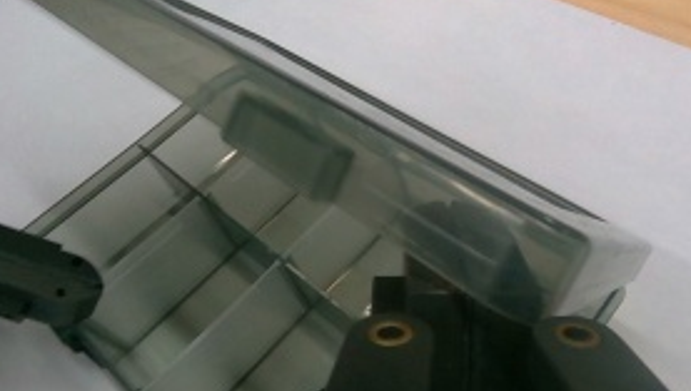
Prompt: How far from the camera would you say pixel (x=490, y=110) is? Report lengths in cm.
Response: It's about 27.3 centimeters away.

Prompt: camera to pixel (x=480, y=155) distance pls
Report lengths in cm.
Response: About 25.5 centimeters from the camera.

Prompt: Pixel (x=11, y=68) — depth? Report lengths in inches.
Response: About 14.7 inches.

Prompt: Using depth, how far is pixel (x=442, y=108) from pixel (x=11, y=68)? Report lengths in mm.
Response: It comes to 283 millimeters.

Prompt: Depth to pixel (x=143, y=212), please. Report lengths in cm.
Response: Depth: 26.6 centimeters.

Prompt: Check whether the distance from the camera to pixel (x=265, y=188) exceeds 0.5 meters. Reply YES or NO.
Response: NO

